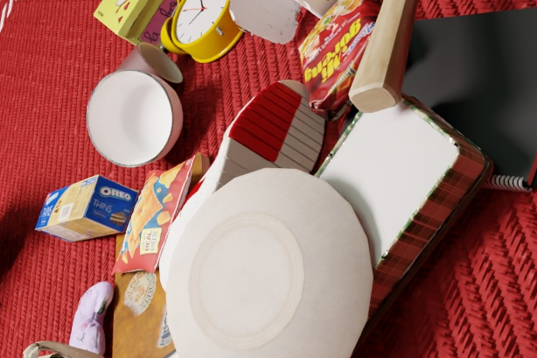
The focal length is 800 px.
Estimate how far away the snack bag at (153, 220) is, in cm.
87.1
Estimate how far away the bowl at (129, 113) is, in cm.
96.3
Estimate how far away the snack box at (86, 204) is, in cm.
99.6
